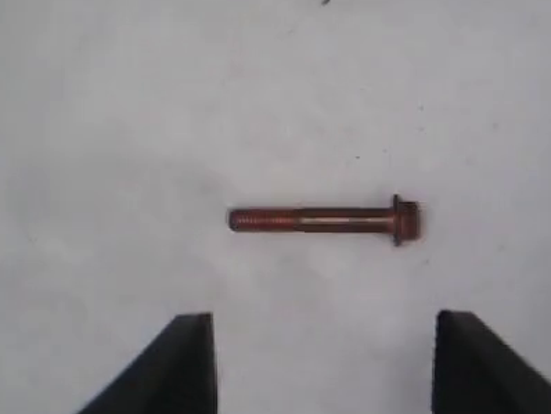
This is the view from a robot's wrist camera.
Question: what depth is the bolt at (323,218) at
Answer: About 26 centimetres

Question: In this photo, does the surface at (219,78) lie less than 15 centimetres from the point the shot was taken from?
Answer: No

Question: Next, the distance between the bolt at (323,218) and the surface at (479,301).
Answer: About 6 centimetres

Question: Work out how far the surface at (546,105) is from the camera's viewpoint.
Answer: About 26 centimetres

